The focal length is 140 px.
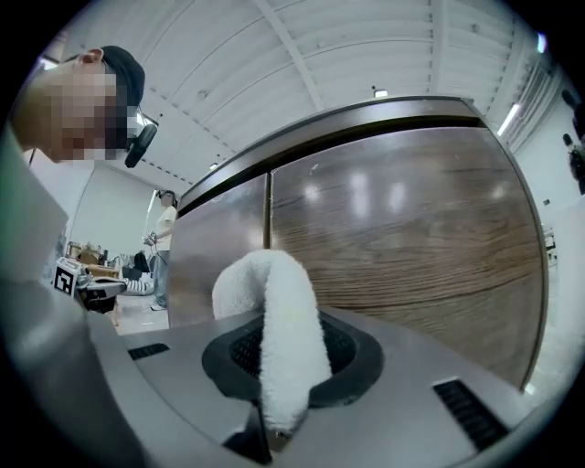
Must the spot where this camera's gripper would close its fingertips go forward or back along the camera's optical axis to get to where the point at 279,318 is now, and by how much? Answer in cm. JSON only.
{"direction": "back", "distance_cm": 4.4}

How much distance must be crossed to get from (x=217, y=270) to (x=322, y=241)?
0.196m

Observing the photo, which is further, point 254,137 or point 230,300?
point 254,137

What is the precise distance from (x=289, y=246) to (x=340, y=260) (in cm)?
6.5

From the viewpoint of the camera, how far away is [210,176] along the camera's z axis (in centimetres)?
30.8

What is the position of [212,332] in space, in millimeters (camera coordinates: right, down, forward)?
(-50, 59, 66)

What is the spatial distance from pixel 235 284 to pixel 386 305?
13.7 centimetres

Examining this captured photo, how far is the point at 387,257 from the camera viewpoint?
12.2cm

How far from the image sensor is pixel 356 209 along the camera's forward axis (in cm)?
14.7

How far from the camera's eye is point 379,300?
0.380 ft

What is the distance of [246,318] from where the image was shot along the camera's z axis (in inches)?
2.77

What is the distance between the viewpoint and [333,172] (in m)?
0.170

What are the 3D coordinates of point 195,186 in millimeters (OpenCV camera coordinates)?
(-293, -140, 343)

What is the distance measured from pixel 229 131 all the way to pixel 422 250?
3045 millimetres

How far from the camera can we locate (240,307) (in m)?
0.088

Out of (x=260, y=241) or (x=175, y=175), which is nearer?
(x=260, y=241)

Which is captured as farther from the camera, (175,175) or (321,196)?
(175,175)

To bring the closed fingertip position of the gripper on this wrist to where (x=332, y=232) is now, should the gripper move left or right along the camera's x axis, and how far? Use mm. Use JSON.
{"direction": "right", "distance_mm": 49}

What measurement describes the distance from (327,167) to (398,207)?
4.09 inches

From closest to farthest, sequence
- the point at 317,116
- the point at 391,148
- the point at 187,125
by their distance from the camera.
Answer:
1. the point at 391,148
2. the point at 317,116
3. the point at 187,125

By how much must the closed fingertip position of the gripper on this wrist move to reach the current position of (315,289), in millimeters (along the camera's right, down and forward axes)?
(30, 8, 40)

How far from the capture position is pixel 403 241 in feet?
0.387

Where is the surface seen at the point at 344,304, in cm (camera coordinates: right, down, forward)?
(5.1, 7.3, 13.0)

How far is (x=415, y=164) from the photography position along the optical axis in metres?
0.124

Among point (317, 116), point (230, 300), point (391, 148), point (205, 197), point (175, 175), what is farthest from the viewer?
point (175, 175)

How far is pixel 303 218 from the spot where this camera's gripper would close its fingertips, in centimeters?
10.2

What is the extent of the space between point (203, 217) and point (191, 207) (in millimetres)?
103
